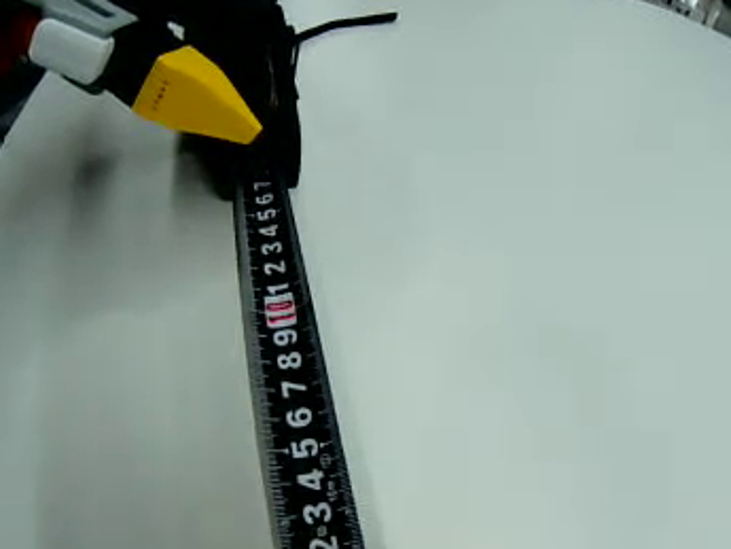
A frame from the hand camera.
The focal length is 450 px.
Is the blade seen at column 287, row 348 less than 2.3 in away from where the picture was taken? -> No
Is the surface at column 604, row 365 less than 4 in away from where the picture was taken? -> No
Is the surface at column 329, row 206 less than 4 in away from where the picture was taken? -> No
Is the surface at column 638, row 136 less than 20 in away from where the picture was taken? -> Yes
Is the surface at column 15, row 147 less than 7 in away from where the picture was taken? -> No
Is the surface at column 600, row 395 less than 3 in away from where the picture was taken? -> No
